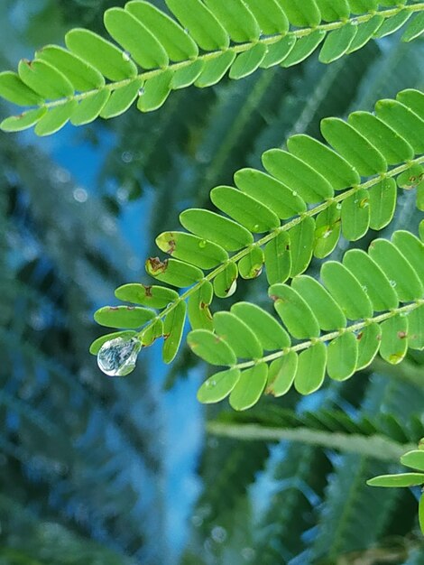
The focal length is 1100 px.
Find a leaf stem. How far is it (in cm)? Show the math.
Pixel: (317, 439)
Endpoints: (207, 425), (412, 449)
Apparent span = √((412 − 207)² + (449 − 425)²) = 206 px
True span ≈ 3.0 cm
Depth = focal length × true span ÷ apparent span = 1100 × 3.0 ÷ 206 = 16.0 cm
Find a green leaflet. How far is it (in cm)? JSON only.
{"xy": [100, 54], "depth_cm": 11.4}
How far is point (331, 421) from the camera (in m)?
0.164
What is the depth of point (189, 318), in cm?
11.3
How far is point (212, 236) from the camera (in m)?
0.114
